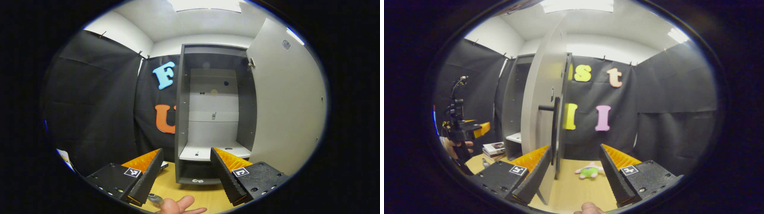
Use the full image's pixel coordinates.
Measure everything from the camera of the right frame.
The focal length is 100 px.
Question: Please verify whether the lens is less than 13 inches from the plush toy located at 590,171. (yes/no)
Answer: No

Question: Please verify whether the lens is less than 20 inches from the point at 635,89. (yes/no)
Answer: No

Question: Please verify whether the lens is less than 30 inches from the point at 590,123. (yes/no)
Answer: No

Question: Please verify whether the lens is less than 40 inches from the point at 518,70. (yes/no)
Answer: Yes

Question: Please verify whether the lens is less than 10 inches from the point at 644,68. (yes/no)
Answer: No

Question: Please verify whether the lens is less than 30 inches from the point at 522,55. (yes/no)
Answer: Yes

